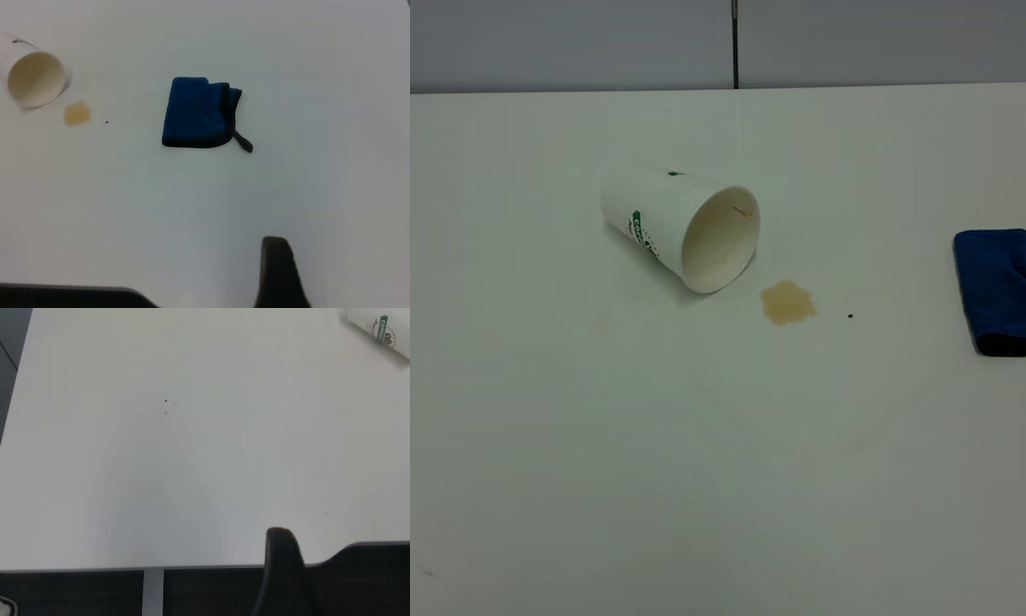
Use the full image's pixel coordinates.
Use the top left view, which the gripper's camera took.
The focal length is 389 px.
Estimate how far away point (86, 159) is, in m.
0.555
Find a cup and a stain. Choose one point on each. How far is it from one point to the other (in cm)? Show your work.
Cup: at (35, 78), depth ≈ 60.7 cm
Stain: at (77, 114), depth ≈ 60.0 cm
Offset across the image ≈ 8.6 cm
Depth offset = 60.7 - 60.0 = 0.7 cm
Total distance = sqrt(offset across the image^2 + depth offset^2) = sqrt(8.6^2 + 0.7^2) = 8.6 cm
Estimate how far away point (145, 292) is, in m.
0.453
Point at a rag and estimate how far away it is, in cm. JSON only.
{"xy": [198, 114], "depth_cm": 57.7}
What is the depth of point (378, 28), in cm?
68.1
